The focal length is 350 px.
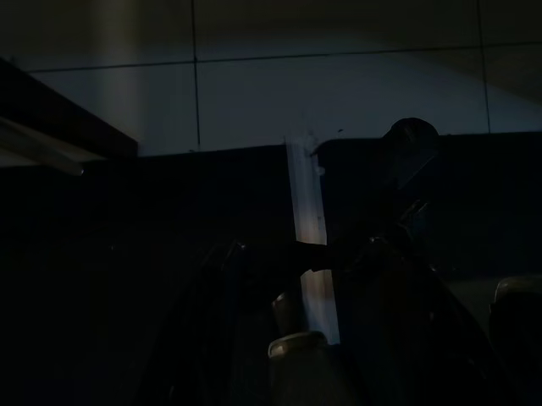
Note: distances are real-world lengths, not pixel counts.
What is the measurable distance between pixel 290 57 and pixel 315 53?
0.169ft

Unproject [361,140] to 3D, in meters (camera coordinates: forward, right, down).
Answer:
(0.698, 0.175, -0.122)

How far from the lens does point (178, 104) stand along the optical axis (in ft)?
2.308

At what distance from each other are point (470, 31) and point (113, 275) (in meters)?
0.896

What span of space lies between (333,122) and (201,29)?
1.113 ft

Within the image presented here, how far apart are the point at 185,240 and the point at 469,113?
63.7cm

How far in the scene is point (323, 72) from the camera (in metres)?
0.709

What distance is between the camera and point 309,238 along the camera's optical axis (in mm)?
682

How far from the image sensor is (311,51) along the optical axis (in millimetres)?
714

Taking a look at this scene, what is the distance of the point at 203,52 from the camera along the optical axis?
714mm

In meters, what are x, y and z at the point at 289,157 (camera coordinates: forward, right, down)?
(0.694, 0.029, -0.087)

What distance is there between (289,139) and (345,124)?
0.391ft

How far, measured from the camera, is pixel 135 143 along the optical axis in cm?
68.8

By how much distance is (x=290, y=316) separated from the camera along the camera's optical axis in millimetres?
662

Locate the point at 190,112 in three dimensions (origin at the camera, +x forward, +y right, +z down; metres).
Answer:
(0.702, -0.171, -0.182)

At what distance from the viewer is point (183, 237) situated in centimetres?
67.9

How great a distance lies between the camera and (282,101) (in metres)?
0.703

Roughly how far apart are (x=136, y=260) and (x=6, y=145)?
0.943ft
